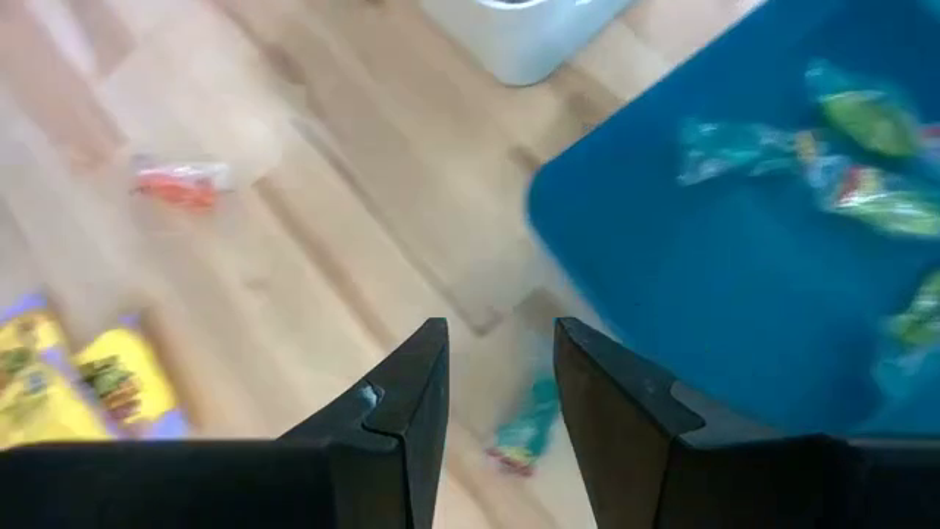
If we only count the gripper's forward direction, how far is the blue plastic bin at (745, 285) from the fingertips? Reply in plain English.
To be level with the blue plastic bin, the gripper must still advance 12.1cm.

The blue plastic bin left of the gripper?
no

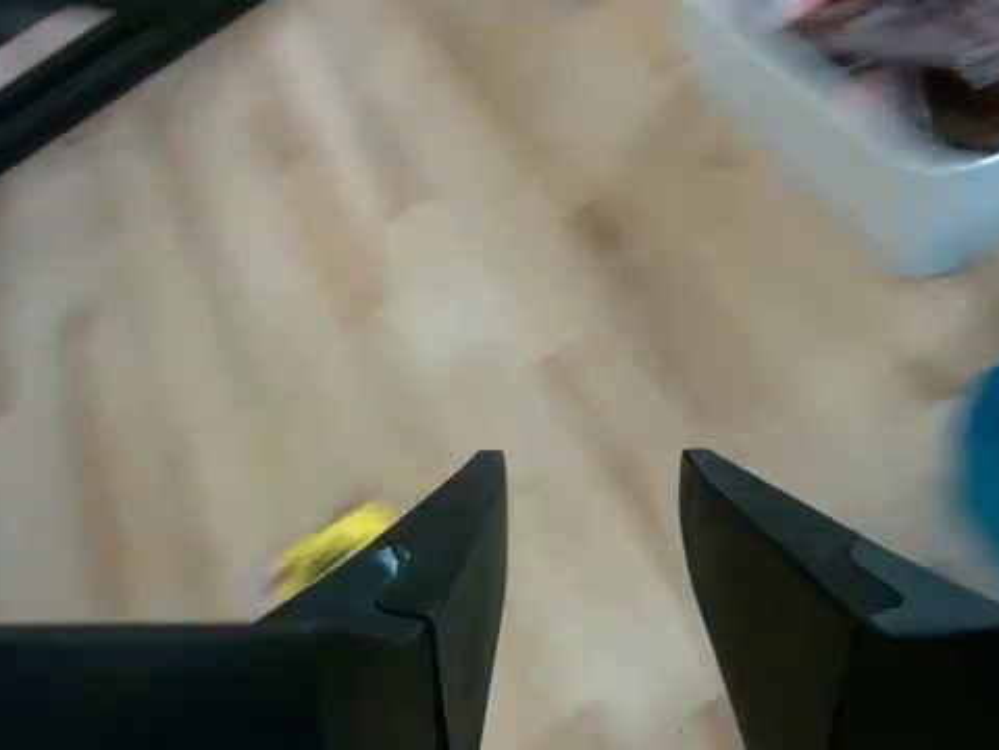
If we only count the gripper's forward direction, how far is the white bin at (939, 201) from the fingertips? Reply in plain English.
To be level with the white bin, the gripper must still advance 13.3cm.

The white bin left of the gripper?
no

